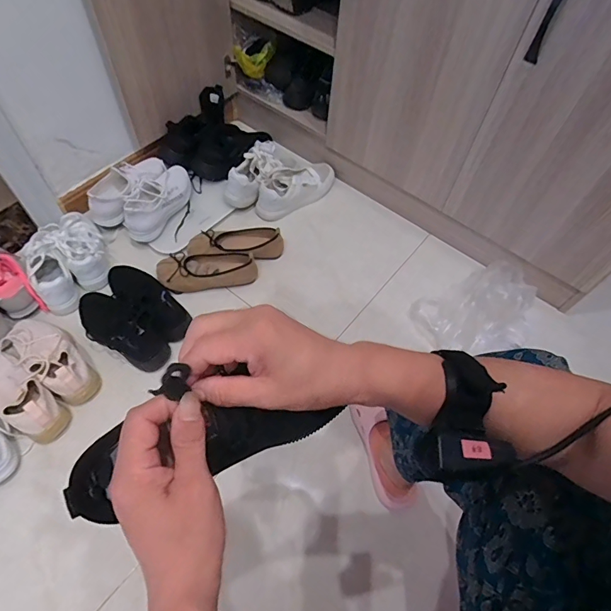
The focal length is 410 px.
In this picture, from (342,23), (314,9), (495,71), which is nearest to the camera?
(495,71)

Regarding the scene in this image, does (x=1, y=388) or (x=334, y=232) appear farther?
(x=334, y=232)

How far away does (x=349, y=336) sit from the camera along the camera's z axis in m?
0.97

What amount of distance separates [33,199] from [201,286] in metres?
0.46

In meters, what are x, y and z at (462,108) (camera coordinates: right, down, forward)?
(0.330, -0.416, 0.868)

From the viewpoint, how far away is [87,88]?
37.48 inches

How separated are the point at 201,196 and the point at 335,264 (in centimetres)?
41.2

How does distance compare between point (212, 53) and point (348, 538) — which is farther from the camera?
point (212, 53)

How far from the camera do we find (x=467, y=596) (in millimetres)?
426

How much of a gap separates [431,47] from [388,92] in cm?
12.7

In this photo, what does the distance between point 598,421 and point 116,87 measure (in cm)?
111.5

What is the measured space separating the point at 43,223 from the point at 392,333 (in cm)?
90.1

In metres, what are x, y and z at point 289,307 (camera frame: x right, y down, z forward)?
(-0.038, 0.004, 0.975)

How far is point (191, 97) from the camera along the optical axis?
1.12 metres

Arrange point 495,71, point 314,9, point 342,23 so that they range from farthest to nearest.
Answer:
point 314,9
point 342,23
point 495,71

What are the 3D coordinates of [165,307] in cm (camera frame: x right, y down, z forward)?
(-31.3, 0.4, 91.9)

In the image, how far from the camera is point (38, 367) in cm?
79.8

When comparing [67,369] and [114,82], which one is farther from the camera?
[114,82]

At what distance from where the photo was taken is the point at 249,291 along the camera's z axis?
3.284 ft

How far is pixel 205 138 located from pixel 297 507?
0.96 metres

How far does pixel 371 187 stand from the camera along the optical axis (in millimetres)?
1179

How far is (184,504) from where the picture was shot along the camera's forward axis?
239 millimetres

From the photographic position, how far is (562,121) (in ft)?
2.48
